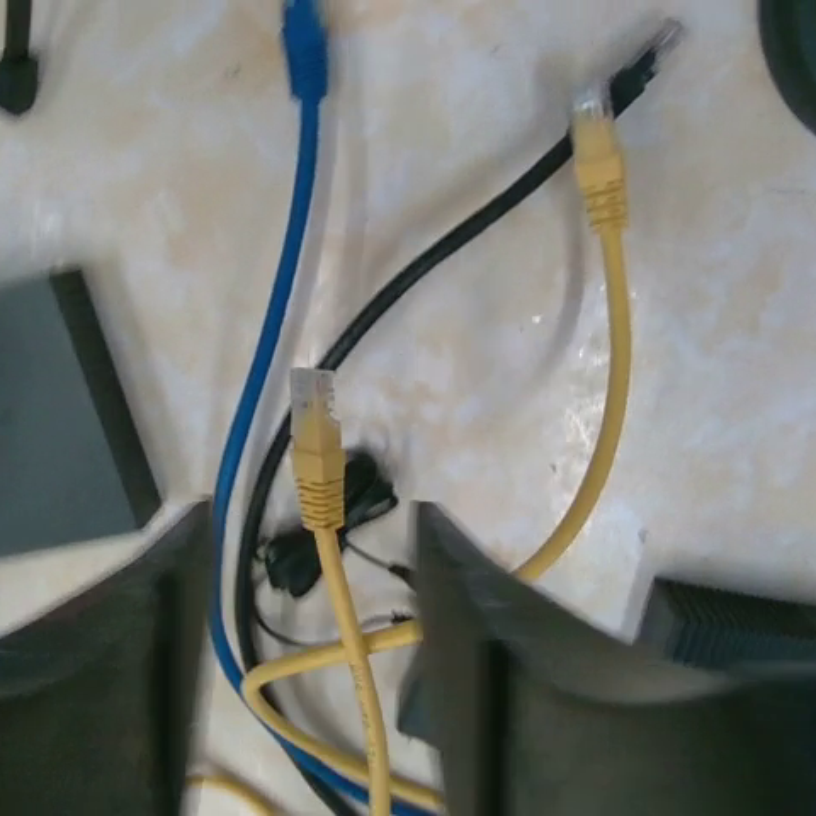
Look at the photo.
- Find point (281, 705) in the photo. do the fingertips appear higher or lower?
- Higher
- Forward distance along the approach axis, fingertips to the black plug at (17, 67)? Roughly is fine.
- 16 centimeters
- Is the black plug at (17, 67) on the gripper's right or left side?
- Left
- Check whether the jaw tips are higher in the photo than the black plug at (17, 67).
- No
